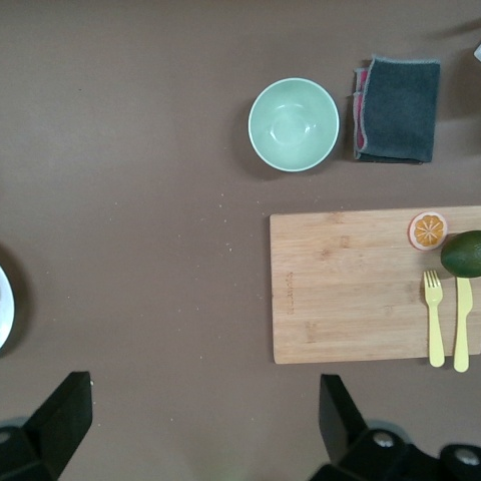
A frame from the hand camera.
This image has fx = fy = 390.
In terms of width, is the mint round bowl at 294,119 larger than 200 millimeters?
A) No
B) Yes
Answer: A
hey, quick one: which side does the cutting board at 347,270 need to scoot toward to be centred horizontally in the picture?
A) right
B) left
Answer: B
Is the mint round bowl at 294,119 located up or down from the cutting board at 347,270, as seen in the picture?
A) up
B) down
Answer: A
